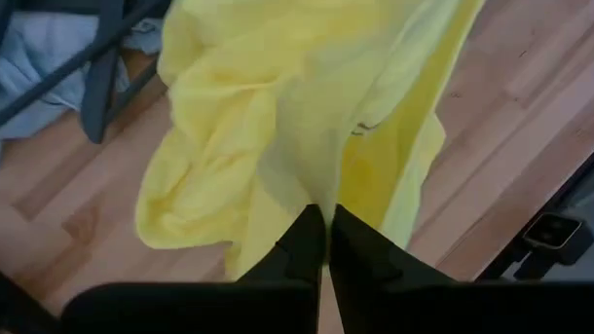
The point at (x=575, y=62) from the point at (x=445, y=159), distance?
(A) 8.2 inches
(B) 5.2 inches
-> A
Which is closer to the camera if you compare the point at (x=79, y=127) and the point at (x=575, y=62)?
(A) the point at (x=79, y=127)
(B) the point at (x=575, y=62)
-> A
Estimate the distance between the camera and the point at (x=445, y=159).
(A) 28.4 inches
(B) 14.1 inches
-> B
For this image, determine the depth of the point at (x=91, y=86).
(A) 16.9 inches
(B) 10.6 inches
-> B
